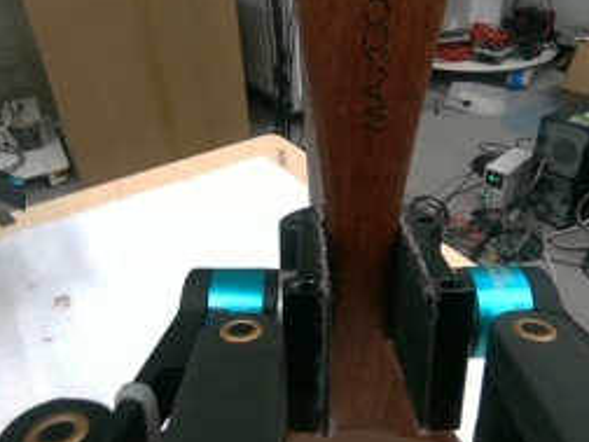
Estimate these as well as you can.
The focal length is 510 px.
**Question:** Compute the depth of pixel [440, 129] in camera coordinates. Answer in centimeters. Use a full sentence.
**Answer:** Pixel [440, 129] sits 243.1 cm from the camera.

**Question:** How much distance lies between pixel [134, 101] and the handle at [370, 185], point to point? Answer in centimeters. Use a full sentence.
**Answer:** Between pixel [134, 101] and the handle at [370, 185], the distance is 207.0 cm.

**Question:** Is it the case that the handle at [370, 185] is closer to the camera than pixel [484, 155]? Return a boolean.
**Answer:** True

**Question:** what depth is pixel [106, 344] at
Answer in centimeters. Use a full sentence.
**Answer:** The estimated depth of pixel [106, 344] from the camera is 48.1 cm.

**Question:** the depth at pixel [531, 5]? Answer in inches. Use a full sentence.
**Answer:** Seen from the camera, pixel [531, 5] lies at a depth of 125.7 in.

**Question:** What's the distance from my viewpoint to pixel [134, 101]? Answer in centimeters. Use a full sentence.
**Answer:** Pixel [134, 101] has a depth from the camera of 200.1 cm.

